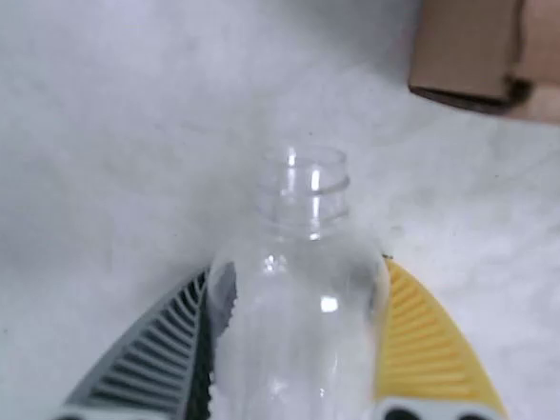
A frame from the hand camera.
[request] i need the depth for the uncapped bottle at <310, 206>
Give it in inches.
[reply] 5.2 inches
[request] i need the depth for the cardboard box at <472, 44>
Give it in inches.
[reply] 2.7 inches
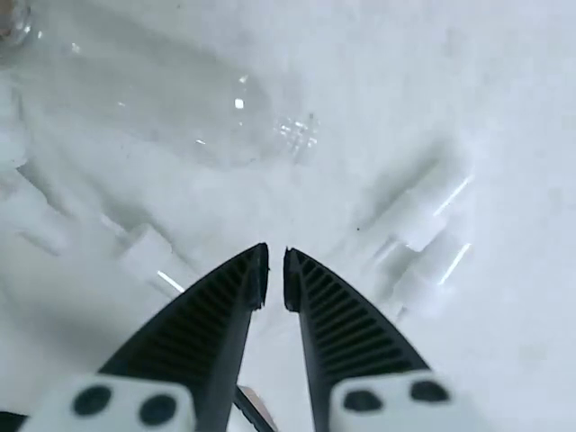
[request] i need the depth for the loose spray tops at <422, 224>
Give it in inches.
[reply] 6.6 inches
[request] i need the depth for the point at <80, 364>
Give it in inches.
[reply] 9.7 inches
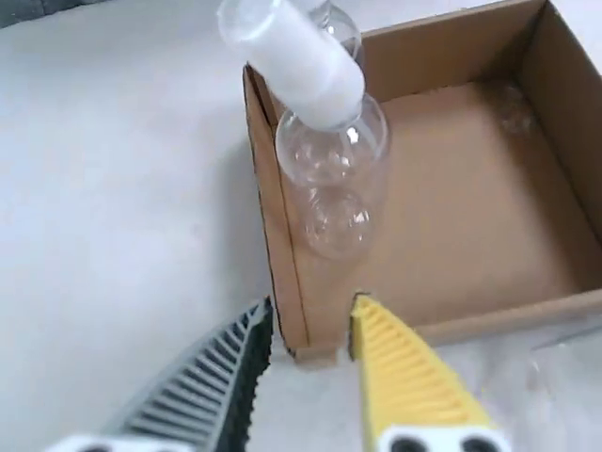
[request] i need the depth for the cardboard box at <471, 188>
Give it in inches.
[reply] 8.9 inches
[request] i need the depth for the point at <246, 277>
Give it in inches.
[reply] 8.7 inches
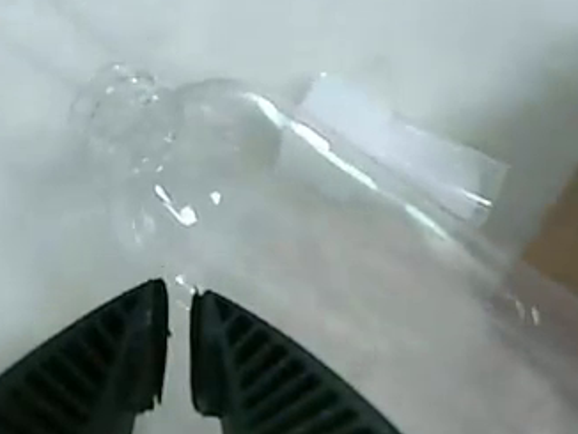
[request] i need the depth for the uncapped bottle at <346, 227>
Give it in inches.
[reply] 7.2 inches
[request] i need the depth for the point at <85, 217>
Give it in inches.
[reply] 6.9 inches
